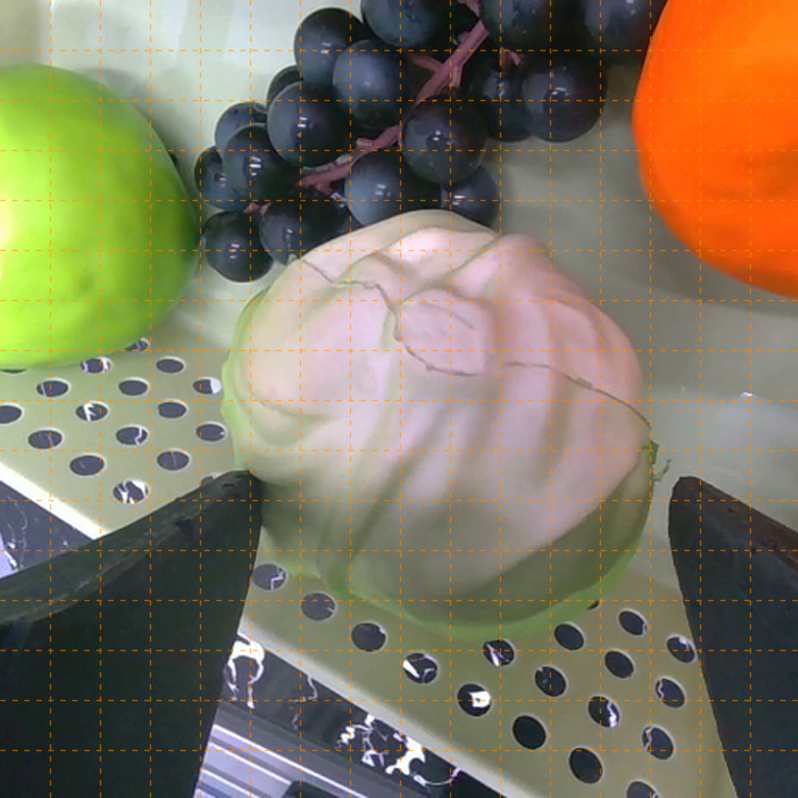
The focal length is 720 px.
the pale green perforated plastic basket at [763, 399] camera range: 18 cm.
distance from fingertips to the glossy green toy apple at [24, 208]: 12 cm.
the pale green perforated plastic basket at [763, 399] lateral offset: 7 cm to the right.
